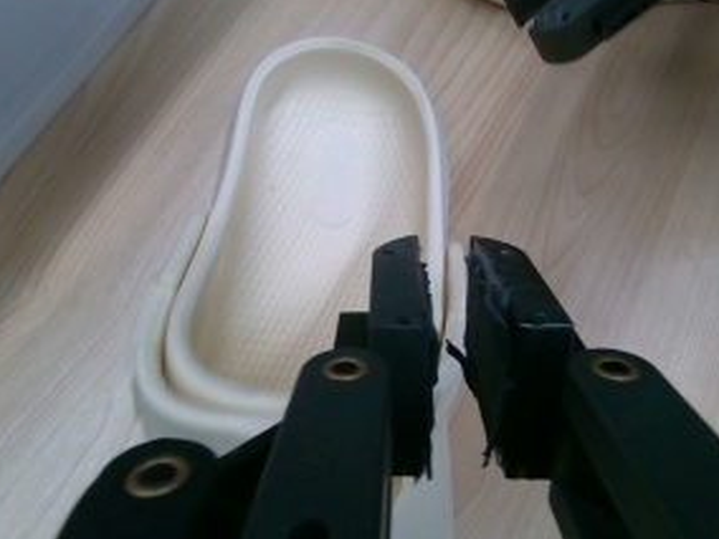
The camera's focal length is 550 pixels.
From where the picture was taken, the spot at (581, 183) is about 26.6 centimetres away.
From the lens, the spot at (651, 413) is about 6.4 centimetres away.
distance from the spot at (581, 183) to the spot at (178, 196) is roughly 18.8 centimetres
As the crow flies, the spot at (651, 413) to the spot at (292, 355) is 15.0 centimetres.
The distance between the lens and the spot at (641, 127) is 28.1 centimetres.
